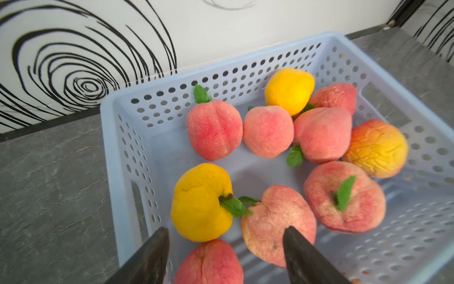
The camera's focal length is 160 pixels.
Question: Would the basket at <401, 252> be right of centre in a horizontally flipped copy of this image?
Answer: no

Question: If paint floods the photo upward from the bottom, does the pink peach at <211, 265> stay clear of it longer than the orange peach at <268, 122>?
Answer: no

